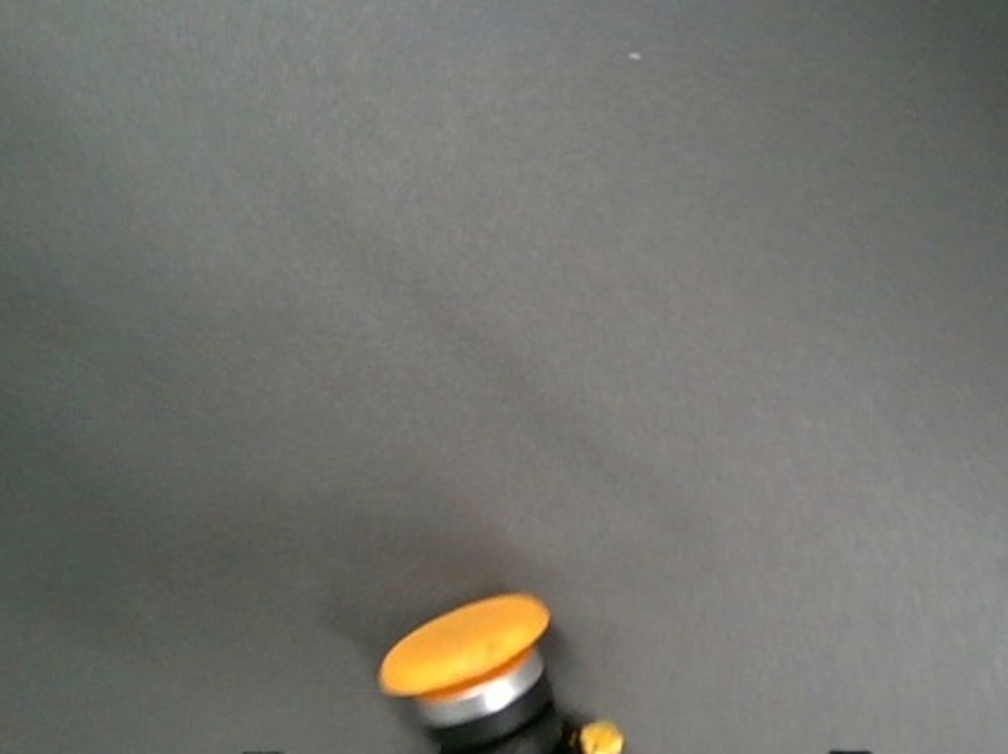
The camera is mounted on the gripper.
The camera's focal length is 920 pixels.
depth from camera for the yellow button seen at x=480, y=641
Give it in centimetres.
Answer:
20.0
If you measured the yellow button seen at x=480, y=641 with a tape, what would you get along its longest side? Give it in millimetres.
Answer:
39
